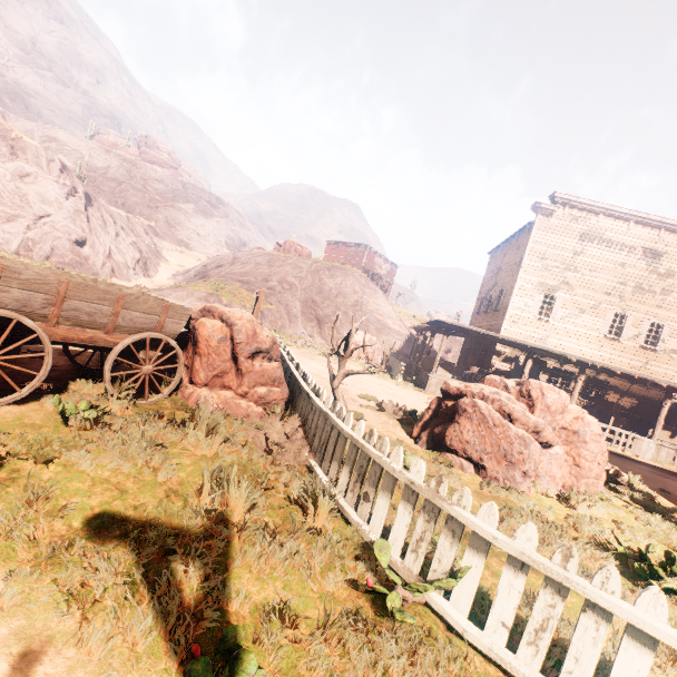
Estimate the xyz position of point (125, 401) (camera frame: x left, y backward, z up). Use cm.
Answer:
(299, -495, -88)

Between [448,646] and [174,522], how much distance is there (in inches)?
89.5

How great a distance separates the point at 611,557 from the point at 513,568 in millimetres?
3272

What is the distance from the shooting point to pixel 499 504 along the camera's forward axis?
561 centimetres

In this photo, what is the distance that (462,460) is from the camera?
22.7ft

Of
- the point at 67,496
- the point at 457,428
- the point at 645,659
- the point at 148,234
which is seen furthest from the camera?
the point at 148,234

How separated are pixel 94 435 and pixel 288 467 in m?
2.30

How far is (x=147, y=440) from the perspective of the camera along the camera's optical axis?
14.2 feet

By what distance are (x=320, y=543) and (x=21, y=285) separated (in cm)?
437

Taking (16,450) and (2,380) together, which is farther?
(2,380)

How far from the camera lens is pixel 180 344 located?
6.52 metres

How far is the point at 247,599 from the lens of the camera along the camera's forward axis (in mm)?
2372

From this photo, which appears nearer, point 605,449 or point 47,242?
point 605,449

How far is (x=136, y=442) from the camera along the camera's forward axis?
4.02 metres

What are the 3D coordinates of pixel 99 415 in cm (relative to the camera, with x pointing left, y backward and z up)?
(308, -455, -100)

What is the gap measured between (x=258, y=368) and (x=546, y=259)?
20676 millimetres

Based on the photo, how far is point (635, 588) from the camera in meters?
4.20

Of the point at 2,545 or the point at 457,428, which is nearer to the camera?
the point at 2,545

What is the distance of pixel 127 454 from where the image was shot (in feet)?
12.1

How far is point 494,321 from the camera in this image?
905 inches

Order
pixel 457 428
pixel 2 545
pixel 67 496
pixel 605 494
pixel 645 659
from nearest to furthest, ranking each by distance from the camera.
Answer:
pixel 645 659
pixel 2 545
pixel 67 496
pixel 457 428
pixel 605 494

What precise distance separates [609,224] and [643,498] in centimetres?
1806

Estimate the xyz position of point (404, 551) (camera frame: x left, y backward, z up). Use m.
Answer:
(-0.67, -3.57, -2.16)
